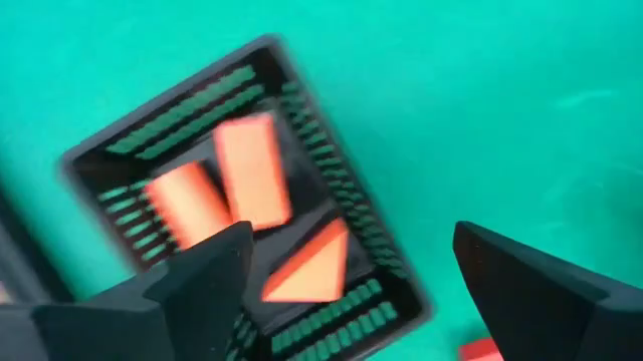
Seen from the wrist camera, the salmon-orange cylinder at 186,200 is offset from the fingertips by 3.2 in to the left.
Counting only the direction the gripper points, the salmon-orange cylinder at 186,200 is ahead of the jaw tips by 2.3 in.
